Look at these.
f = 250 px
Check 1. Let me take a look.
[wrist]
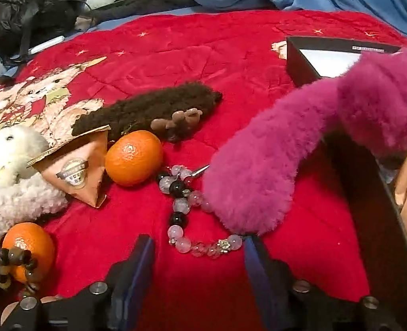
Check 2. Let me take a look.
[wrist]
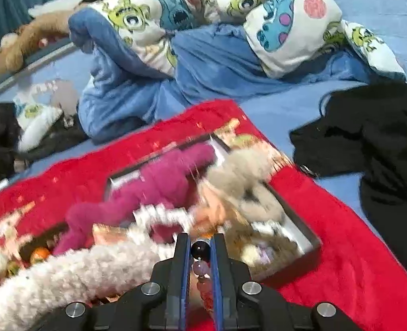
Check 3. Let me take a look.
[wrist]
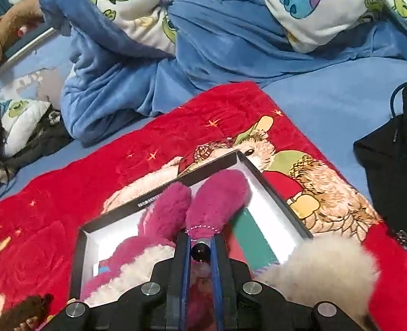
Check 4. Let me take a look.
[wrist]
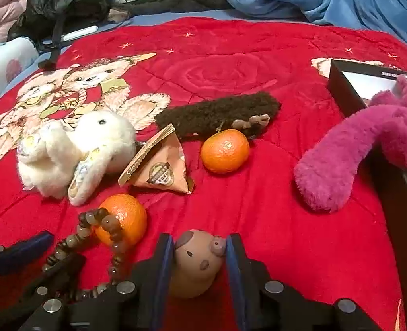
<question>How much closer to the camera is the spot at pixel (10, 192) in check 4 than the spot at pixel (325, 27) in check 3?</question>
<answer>28.1cm</answer>
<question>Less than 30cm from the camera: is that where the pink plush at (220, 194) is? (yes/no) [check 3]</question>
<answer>yes</answer>
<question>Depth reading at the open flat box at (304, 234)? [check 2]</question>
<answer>roughly 20.8cm</answer>
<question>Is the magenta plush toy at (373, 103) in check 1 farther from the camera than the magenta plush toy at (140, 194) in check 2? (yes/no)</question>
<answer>no</answer>
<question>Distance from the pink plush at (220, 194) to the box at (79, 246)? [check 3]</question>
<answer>roughly 17.1cm</answer>
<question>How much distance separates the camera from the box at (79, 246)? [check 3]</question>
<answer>roughly 24.3cm</answer>
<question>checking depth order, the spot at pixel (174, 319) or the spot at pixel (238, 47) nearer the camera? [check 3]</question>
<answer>the spot at pixel (174, 319)</answer>
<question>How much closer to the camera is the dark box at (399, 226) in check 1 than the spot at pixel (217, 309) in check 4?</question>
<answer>5.2cm</answer>
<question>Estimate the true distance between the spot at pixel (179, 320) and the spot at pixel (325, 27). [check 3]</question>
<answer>roughly 64.9cm</answer>
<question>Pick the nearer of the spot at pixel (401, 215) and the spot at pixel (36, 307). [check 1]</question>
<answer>the spot at pixel (36, 307)</answer>
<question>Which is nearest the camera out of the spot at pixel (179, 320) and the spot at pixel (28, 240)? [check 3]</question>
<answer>the spot at pixel (179, 320)</answer>
